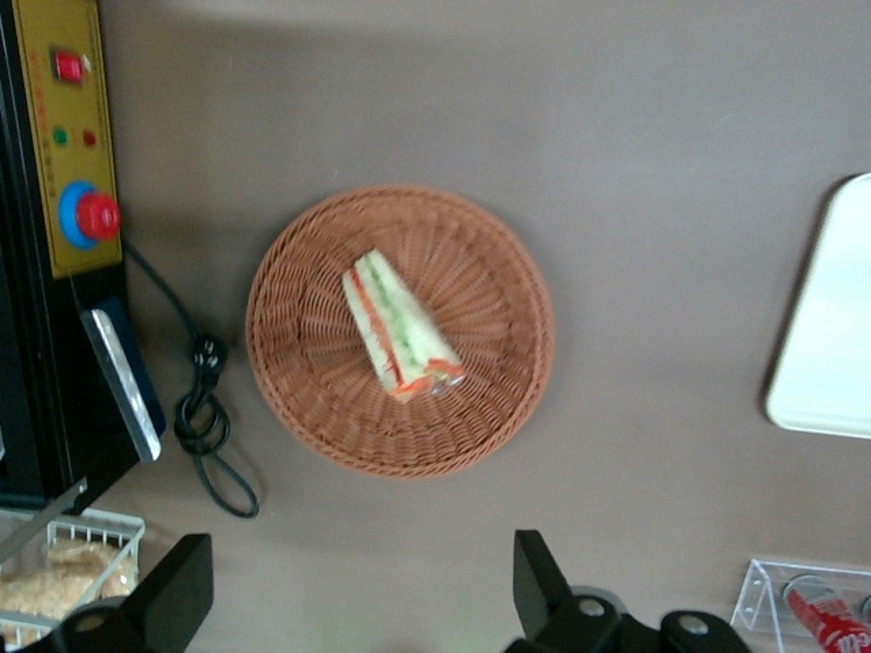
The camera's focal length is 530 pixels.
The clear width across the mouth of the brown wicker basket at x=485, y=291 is 27 centimeters.
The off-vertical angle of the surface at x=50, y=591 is 46°.
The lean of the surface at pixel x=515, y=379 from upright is 36°.
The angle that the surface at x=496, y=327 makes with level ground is 3°.
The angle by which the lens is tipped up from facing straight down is 16°.
